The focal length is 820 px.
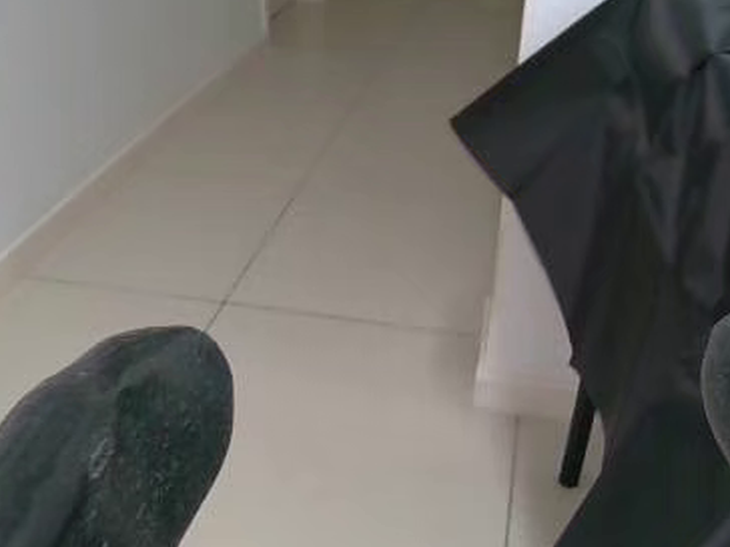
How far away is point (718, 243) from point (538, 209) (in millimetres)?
324

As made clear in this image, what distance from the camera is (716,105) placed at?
1.553 feet

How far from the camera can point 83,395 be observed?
76mm

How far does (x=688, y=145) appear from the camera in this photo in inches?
19.75

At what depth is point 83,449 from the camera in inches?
2.73

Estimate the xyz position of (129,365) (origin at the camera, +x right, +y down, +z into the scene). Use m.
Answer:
(-0.024, 0.009, 0.083)

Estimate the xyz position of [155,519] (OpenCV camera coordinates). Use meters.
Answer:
(-0.020, 0.024, 0.079)

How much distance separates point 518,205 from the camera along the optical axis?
2.485ft

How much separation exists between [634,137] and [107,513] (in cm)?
62.0

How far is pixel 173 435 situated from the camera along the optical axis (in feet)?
0.276

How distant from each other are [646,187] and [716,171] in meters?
0.112

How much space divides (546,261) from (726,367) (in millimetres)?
632

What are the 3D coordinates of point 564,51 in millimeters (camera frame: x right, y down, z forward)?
(189, -210, 773)

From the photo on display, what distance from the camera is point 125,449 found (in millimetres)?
73

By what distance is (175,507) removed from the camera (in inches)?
3.35

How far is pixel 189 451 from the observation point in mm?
89
